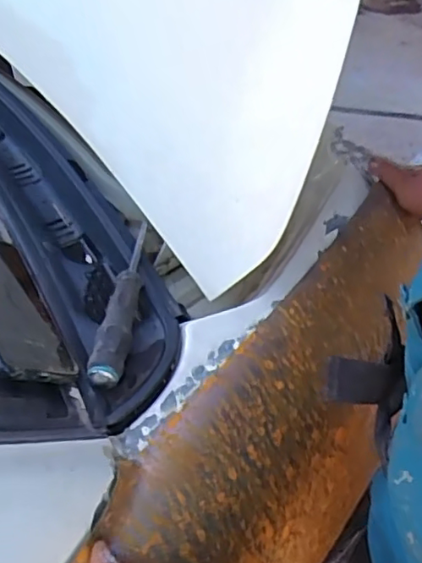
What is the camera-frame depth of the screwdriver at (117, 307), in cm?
53.4
